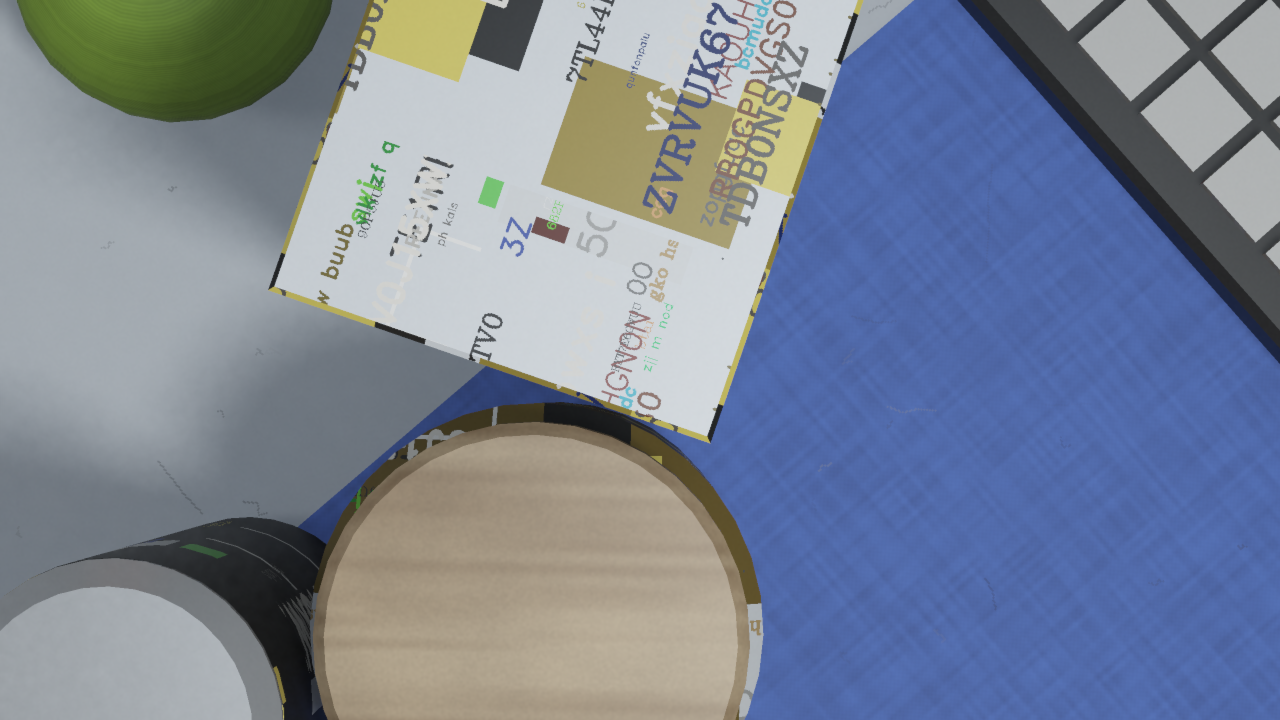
| the surface at column 795, row 526–the surface at column 189, row 638 distance | 17 cm. |
| the surface at column 1077, row 210 depth value | 49 cm. |
| camera depth of the surface at column 258, row 714 | 36 cm. |
| sensor-to-surface at column 230, row 273 distance | 49 cm. |
| depth to the surface at column 795, row 526 | 49 cm. |
| the surface at column 230, row 273 / the surface at column 1077, row 210 distance | 18 cm. |
| the surface at column 189, row 638 depth from viewpoint | 36 cm. |
| the surface at column 33, row 688/the surface at column 989, row 102 farther from lens | The surface at column 989, row 102. |
